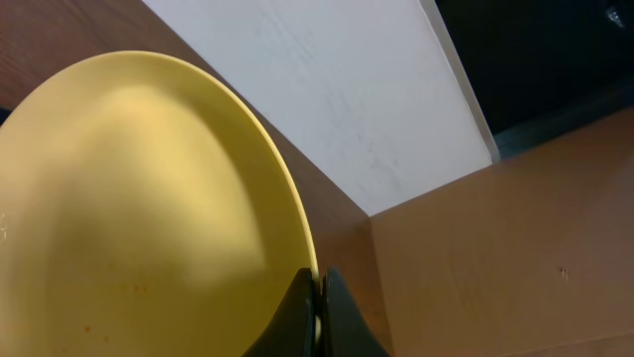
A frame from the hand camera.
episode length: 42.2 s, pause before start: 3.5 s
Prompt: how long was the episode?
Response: the episode was 42.2 s long.

Prompt: does the camera sit more than 20 cm from point (x=208, y=263)
Answer yes or no.
Response: No

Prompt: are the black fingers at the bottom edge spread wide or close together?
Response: close together

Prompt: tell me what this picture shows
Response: a big smooth yellow disc that looks like a plate sits by the dark tips of a gripper, with brown surfaces, a white panel and a dark area behind.

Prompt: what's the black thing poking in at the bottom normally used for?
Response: gripping and picking things up

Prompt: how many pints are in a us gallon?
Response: there are 8 pints in a us gallon.

